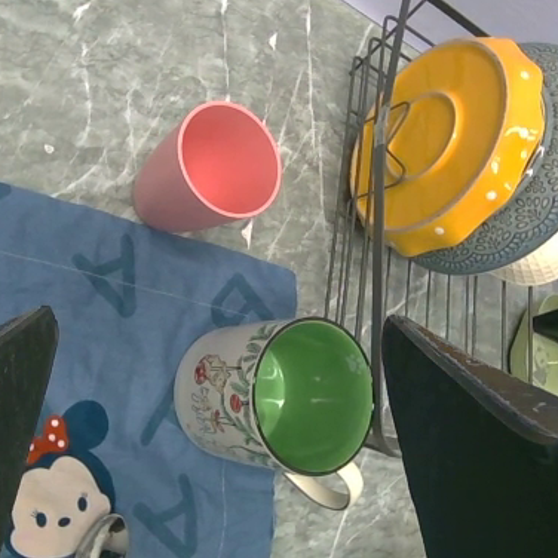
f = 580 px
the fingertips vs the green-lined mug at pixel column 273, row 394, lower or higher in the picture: Higher.
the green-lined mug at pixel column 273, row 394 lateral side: Right.
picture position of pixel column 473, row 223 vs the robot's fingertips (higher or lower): Higher.
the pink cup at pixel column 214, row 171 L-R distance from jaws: Left by 1.6 cm.
